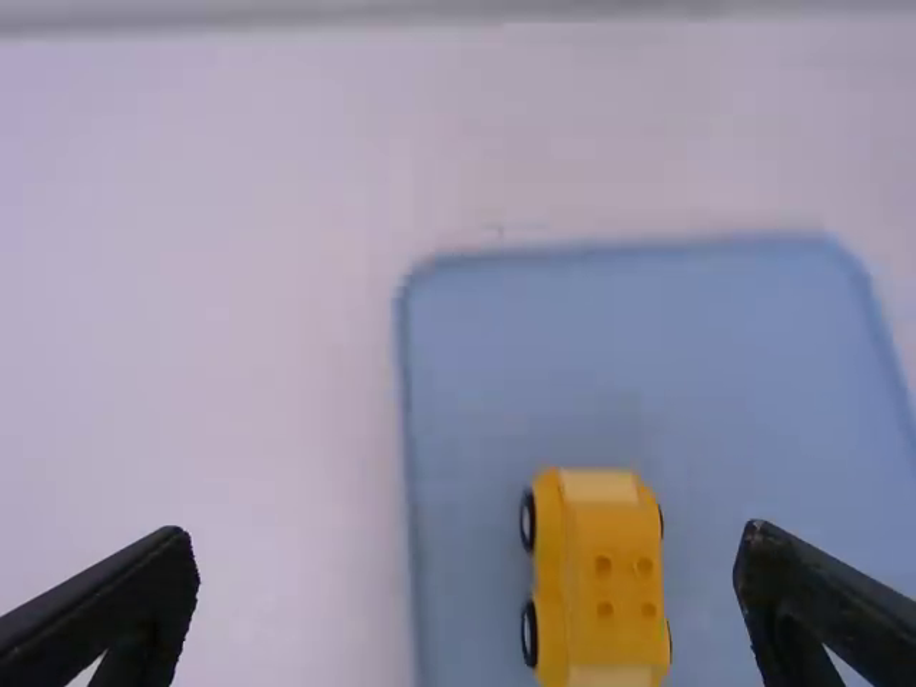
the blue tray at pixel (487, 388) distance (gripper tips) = 18.6 cm
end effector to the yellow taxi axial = 7.0 cm
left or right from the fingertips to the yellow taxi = right
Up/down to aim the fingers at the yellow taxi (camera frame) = down
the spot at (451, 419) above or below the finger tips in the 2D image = above
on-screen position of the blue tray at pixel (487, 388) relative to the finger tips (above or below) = above
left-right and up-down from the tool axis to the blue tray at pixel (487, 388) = right: 1.2 cm, then down: 6.7 cm
